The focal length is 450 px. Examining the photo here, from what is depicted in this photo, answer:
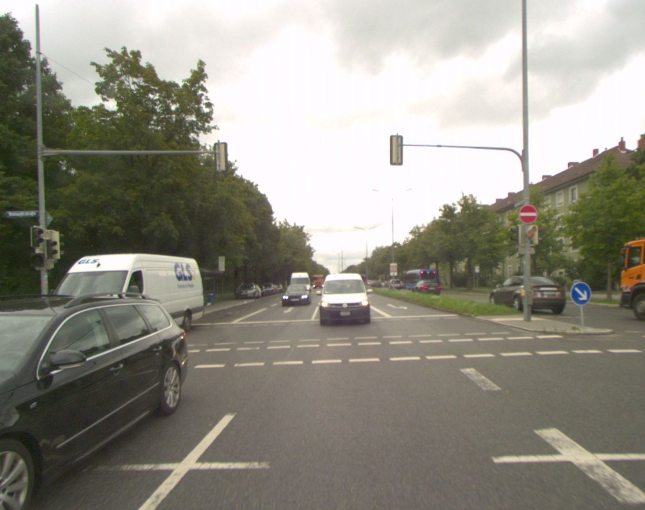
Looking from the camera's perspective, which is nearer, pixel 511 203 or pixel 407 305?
pixel 407 305

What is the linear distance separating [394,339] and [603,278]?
33.1 metres

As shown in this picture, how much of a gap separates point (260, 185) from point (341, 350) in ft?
171

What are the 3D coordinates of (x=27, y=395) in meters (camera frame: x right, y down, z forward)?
(-2.05, 0.99, 3.21)

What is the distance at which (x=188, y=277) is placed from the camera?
16.0 metres

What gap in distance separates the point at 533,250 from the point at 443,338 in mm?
29047

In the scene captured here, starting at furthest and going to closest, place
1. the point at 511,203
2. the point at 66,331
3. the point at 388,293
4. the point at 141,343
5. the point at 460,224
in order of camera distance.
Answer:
the point at 511,203
the point at 460,224
the point at 388,293
the point at 141,343
the point at 66,331

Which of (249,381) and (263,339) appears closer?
(249,381)

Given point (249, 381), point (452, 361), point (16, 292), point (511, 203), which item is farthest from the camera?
point (511, 203)

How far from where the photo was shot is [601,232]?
26.3 m

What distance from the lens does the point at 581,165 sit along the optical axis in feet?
190

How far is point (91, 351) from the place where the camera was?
13.6 feet

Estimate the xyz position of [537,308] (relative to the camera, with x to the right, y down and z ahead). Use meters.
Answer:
(8.30, 2.06, 16.92)

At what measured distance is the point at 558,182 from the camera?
59.2 metres

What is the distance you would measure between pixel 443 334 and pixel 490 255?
36933mm

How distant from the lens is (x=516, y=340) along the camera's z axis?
11.0m

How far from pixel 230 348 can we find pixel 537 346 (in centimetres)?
749

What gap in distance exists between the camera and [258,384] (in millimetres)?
7360

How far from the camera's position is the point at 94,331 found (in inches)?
172

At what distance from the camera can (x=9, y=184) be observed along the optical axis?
69.7ft

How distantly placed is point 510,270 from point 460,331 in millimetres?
63885

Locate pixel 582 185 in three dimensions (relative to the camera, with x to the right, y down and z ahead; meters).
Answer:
(29.68, -7.82, 50.80)

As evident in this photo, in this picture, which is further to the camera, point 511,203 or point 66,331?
point 511,203
